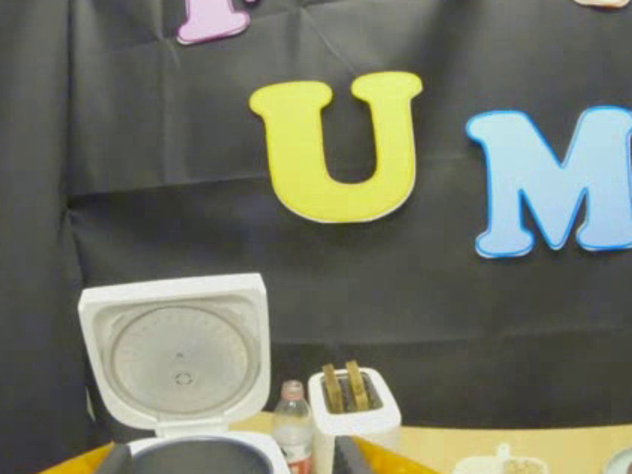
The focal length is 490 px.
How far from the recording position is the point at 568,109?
2.762 feet

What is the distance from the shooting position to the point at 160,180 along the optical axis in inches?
42.92

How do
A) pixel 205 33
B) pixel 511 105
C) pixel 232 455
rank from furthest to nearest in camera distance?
pixel 205 33 > pixel 511 105 > pixel 232 455

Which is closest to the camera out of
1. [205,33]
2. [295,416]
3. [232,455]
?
[232,455]

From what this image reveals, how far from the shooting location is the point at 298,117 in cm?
98.5

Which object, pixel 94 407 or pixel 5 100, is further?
pixel 94 407

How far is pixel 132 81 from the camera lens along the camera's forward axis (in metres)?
1.120

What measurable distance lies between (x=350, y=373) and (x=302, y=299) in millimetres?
309

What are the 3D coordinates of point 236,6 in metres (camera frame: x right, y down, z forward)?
(-0.172, -0.645, 1.039)

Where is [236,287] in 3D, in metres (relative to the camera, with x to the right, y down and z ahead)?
(-0.104, 0.077, 0.622)

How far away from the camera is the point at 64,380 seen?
1.054 meters

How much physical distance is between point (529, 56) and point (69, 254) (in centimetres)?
123.1

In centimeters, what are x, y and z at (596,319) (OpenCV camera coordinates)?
(60.2, 19.0, 87.1)

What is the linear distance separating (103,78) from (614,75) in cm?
126.2

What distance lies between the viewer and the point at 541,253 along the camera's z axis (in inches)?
35.12

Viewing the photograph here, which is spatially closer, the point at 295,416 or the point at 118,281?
the point at 295,416

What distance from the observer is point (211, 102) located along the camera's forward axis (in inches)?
41.51

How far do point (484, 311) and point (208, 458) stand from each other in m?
0.624

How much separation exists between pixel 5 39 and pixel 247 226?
2.817 feet

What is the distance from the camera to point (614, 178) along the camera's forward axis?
82.5 centimetres

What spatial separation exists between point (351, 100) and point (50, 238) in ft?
2.715

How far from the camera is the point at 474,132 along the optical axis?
904mm

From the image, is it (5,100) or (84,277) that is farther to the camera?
(84,277)
